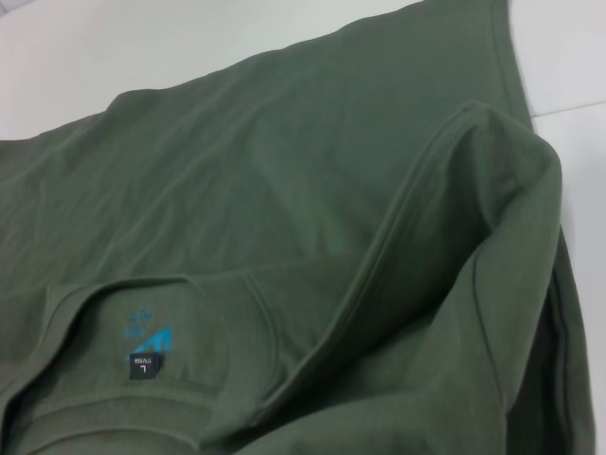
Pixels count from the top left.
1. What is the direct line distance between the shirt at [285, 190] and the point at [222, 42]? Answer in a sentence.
The segment joining the shirt at [285, 190] and the point at [222, 42] has a length of 281 millimetres.
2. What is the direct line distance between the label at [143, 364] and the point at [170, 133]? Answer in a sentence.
The segment joining the label at [143, 364] and the point at [170, 133] has a length of 242 millimetres.
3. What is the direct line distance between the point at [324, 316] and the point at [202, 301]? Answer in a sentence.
The segment joining the point at [324, 316] and the point at [202, 301] has a length of 83 millimetres.
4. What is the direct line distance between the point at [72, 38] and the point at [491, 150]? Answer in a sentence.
The segment joining the point at [72, 38] and the point at [491, 150] has a length of 701 millimetres.
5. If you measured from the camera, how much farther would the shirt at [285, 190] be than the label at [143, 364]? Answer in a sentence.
The shirt at [285, 190] is more remote from the camera than the label at [143, 364] by 58 millimetres.
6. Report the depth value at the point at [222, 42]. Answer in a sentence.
In this image, the depth of the point at [222, 42] is roughly 591 millimetres.
